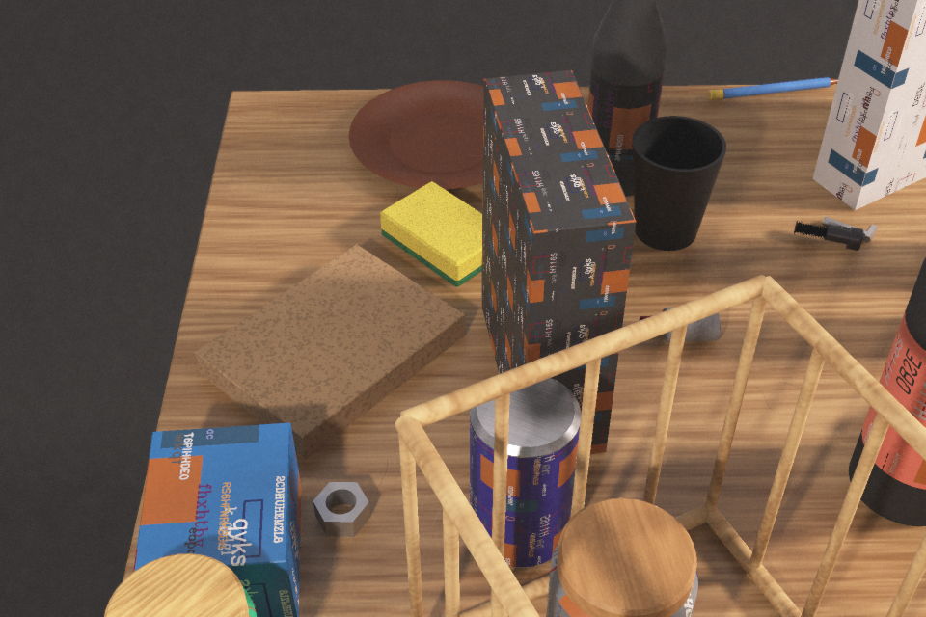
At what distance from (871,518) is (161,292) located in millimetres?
1715

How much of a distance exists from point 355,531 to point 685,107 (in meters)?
0.566

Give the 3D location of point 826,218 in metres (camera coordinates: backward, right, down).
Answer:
(-0.992, 0.308, -0.077)

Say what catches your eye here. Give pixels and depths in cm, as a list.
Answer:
- box (229,507): 70.4 cm
- bolt (832,234): 96.7 cm

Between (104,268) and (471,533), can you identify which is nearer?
(471,533)

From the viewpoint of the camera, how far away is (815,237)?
976mm

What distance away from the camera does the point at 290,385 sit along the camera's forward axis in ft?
2.739

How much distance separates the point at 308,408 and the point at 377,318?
3.91 inches

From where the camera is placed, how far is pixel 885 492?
766mm

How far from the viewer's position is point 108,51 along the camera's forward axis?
9.425ft

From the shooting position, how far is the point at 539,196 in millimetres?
688

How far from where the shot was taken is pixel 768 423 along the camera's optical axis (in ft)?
2.752

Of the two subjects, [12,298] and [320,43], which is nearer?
[12,298]

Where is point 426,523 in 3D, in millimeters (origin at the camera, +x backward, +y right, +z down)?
(-778, -24, 144)

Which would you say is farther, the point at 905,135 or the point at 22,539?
the point at 22,539

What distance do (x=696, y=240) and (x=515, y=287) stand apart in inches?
11.28

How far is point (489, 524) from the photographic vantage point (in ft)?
2.388

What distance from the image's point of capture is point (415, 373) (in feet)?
2.864
